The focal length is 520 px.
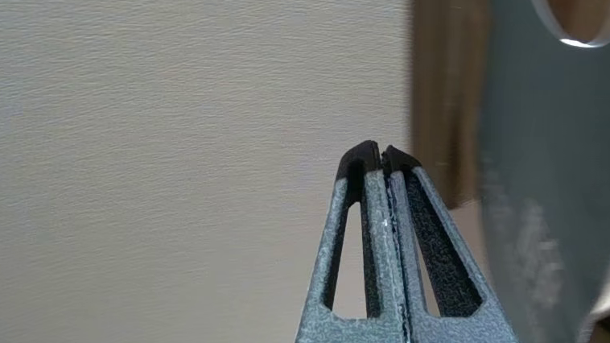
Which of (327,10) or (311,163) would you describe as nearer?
(327,10)

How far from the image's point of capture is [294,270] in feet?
0.77

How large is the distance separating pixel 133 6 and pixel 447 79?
4.18 inches

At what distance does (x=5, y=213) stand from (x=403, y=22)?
0.473ft

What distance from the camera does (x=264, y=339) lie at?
255 millimetres

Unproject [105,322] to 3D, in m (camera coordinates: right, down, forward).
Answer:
(-0.080, 0.060, 0.211)

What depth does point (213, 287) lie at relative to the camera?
0.22 m

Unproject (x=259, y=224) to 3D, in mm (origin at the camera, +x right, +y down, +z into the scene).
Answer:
(-18, 21, 211)

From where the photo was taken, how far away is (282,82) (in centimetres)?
17.8

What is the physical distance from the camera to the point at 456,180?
21.6 centimetres

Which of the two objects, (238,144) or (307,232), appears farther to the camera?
(307,232)

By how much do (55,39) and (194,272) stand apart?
0.10m

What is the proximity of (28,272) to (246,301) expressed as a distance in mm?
89

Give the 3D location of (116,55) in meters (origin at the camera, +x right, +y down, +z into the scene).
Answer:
(-0.054, -0.033, 0.154)

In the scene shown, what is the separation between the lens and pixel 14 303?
0.19m

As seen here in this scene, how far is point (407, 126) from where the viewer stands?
0.21 m

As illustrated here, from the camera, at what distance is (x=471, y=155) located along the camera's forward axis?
0.676ft

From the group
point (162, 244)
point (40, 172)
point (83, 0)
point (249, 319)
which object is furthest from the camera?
point (249, 319)

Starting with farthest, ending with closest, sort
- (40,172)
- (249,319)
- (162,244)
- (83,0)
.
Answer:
(249,319)
(162,244)
(40,172)
(83,0)

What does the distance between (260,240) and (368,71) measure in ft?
0.27

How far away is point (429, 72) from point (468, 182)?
54 mm

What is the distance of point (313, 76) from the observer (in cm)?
18.1

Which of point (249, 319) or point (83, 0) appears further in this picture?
point (249, 319)
